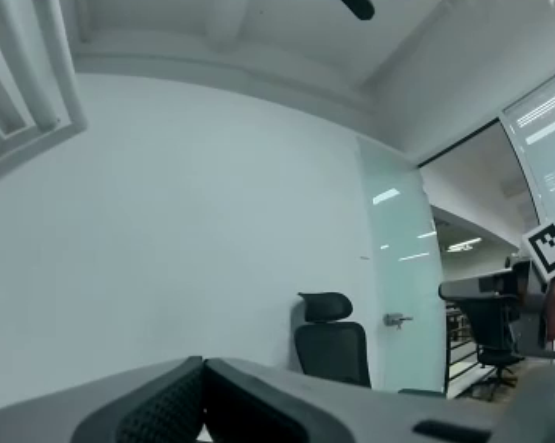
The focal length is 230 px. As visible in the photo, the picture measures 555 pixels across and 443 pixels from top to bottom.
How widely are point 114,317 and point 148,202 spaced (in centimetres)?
59.2

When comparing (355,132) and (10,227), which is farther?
(355,132)

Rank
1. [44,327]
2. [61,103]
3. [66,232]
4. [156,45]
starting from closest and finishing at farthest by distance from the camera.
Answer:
[44,327], [66,232], [61,103], [156,45]

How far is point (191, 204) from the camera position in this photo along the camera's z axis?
1.166m

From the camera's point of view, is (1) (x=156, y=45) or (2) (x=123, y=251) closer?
(2) (x=123, y=251)

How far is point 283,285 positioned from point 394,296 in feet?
2.940

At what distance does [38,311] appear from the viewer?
2.046 feet

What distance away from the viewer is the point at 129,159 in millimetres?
1076

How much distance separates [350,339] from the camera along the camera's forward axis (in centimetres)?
122.0

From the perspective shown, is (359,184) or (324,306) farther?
(359,184)

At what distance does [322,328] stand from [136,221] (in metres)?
1.068

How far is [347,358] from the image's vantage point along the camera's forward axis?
1.135 meters

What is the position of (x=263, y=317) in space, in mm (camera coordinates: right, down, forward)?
(-55, 493, 1156)

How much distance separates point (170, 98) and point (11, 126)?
101.4cm

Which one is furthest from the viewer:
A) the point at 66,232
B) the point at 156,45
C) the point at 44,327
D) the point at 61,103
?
the point at 156,45

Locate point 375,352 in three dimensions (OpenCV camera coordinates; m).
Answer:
(0.692, 0.832, 1.452)

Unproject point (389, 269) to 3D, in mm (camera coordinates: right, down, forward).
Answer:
(816, 327, 1697)

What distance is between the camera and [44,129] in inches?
34.28

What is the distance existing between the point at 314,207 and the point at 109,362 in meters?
1.443

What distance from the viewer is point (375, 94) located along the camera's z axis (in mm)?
2836

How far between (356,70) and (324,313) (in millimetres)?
2614

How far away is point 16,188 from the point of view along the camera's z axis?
715 mm

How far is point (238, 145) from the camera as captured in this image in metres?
1.444
